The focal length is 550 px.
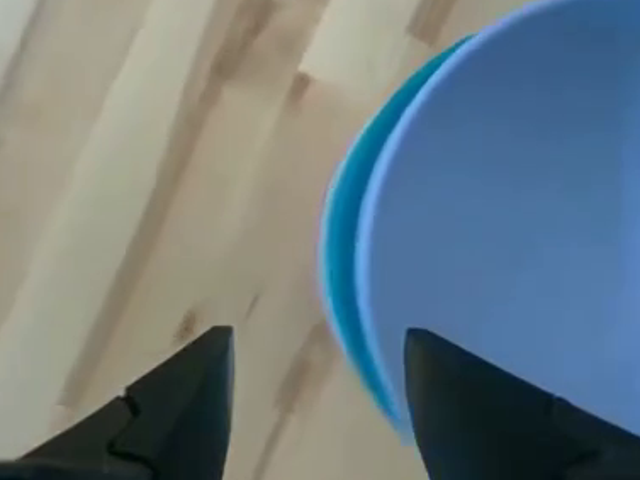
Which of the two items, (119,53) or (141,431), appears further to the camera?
(119,53)

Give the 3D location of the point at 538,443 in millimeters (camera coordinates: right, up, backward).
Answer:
(25, -23, -65)

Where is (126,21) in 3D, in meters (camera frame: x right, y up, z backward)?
(-0.105, 0.119, -0.292)

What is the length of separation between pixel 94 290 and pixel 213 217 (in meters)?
0.077

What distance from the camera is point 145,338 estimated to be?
29.4 cm

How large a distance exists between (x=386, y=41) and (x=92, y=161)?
0.569ft

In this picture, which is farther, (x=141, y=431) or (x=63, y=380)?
(x=63, y=380)

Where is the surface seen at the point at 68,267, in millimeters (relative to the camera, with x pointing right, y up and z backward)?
(-138, -15, -289)

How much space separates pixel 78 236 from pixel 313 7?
0.179 metres

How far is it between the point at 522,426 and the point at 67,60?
0.979 feet

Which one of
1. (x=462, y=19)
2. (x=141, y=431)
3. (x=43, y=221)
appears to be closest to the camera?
(x=141, y=431)

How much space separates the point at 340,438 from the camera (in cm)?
30.6

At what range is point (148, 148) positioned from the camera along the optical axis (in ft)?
0.963

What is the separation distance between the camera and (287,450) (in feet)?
0.994

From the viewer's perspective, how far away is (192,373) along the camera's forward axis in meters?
0.081

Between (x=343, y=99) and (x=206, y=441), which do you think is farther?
(x=343, y=99)

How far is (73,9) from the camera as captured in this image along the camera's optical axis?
0.947 feet

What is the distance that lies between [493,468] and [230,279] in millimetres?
237

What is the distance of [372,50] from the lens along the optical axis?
0.307 metres

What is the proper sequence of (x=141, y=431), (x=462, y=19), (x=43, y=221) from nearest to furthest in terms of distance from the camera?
(x=141, y=431)
(x=43, y=221)
(x=462, y=19)

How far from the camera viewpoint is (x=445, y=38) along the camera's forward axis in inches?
12.25

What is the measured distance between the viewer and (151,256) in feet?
0.965

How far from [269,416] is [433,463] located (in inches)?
8.80
